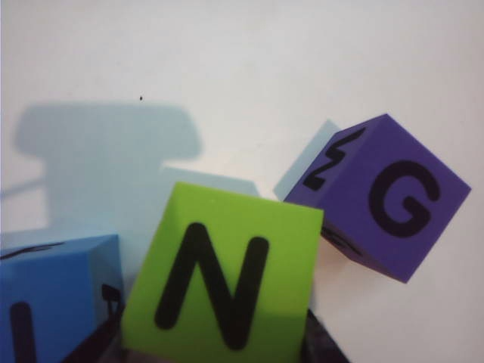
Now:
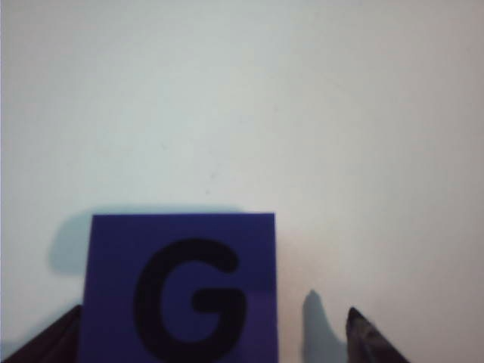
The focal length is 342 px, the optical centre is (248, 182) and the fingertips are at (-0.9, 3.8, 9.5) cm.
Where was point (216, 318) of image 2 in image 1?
[411, 217]
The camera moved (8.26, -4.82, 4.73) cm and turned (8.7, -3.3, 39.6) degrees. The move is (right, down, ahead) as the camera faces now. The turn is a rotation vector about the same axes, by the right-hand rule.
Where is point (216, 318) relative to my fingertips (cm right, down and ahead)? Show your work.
Match in image 1: (411, 217)
Lens distortion: small
Corrected for the turn = (411, 217) rotated by (-8.7, 3.3, -39.6) degrees = (436, 145)
Shift in x = 436 - 216 = 220 px
Pixels from centre = 436 - 248 = 188 px
Depth = (focal length * move right - pixels from centre * move ahead) / shift = (342 * 8.26 - 188 * 4.73) / 220 = (2824.92 - 889.24) / 220 = 1935.68 / 220 = 8.8 cm
Right of the camera = (x - centre x) * depth / focal length = (216 - 248) * 8.8 / 342 = -0.8 cm
Down from the camera = (y - centre y) * depth / focal length = (318 - 182) * 8.8 / 342 = 3.5 cm
Offset = (right, down, depth) - fingertips = (-0.8, 3.5, 8.8) - (-0.9, 3.8, 9.5) = (0.1, -0.3, -0.7) cm
Would the fingertips close on that exact spot? yes
